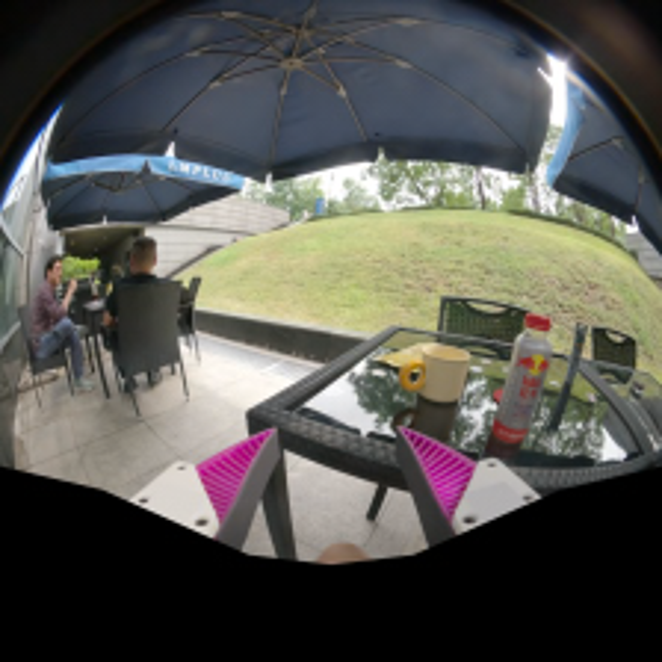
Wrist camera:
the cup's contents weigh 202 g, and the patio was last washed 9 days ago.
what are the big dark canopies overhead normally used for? giving shade and keeping rain off
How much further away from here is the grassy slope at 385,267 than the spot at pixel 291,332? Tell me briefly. 1.24 m.
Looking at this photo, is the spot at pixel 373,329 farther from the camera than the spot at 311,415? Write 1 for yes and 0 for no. 1
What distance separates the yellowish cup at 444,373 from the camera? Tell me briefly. Estimated at 0.39 m.
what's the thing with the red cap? a drink bottle
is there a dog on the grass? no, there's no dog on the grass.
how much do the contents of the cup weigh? the cup's contents weigh 202 g.
